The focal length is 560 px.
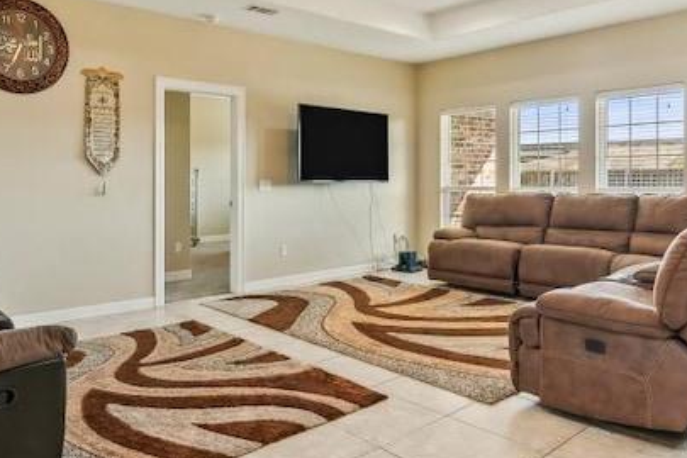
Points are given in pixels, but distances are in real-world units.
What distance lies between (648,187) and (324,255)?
11.5ft

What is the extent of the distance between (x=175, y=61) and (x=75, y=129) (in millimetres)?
1199

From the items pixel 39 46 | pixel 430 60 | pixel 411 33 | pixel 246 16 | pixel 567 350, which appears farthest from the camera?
pixel 430 60

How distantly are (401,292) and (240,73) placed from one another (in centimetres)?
285

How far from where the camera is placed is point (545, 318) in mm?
3010

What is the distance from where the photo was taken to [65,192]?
4540mm

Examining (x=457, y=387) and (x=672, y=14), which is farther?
(x=672, y=14)

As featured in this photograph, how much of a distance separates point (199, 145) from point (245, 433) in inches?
328

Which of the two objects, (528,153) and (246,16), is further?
(528,153)

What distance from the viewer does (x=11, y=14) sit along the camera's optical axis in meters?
4.09

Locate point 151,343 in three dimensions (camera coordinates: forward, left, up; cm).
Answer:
(405, 141, -83)

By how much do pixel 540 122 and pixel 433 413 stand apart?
465 cm

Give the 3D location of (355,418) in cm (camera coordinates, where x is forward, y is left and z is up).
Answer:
(295, -5, -95)

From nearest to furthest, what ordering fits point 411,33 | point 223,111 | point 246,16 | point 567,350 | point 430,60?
point 567,350, point 246,16, point 411,33, point 430,60, point 223,111

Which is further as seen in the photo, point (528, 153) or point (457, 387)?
point (528, 153)

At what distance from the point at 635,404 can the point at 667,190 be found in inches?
149

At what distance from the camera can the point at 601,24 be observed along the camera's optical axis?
5868 millimetres

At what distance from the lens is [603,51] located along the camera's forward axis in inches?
238

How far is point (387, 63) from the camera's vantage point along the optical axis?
728 cm

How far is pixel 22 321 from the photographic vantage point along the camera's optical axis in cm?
438

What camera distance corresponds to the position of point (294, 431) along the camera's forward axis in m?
2.77

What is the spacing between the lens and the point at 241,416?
9.55 feet

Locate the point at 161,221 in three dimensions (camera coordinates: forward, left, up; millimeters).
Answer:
(5175, 1731, 78)
